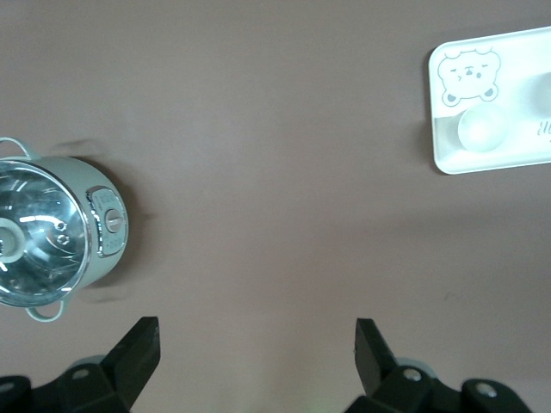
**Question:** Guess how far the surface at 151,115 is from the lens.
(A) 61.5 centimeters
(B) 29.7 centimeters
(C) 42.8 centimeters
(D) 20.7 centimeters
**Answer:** A

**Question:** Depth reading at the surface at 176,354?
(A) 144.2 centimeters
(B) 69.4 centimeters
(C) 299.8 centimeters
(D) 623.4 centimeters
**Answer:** B

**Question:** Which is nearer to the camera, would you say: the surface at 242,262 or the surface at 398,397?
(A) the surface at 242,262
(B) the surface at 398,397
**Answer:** B

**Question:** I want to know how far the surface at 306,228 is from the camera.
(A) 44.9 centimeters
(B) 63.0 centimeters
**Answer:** B

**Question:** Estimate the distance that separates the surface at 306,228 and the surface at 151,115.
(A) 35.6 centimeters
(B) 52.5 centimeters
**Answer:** A

